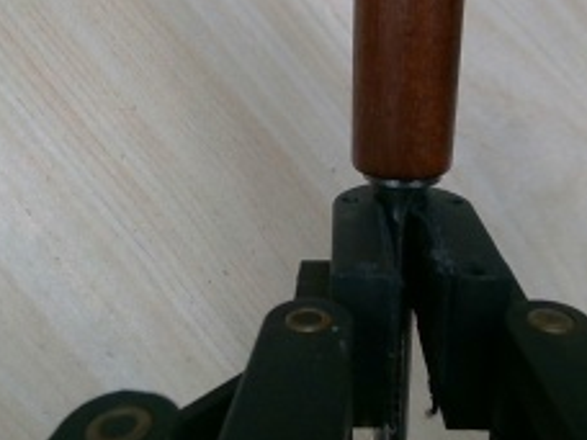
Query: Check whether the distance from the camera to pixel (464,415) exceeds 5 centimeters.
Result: yes
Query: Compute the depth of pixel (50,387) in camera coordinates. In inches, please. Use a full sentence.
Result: Pixel (50,387) has a depth from the camera of 6.5 inches.
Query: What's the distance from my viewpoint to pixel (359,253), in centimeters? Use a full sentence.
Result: In camera coordinates, pixel (359,253) has a depth of 8.1 centimeters.
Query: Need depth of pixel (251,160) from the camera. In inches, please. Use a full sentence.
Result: The z-distance from the camera to pixel (251,160) is 6.6 inches.
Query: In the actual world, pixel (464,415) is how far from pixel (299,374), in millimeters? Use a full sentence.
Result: The actual distance between pixel (464,415) and pixel (299,374) is close to 30 millimeters.
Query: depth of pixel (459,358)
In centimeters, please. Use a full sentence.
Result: Measured from the camera, pixel (459,358) is 7.7 centimeters away.
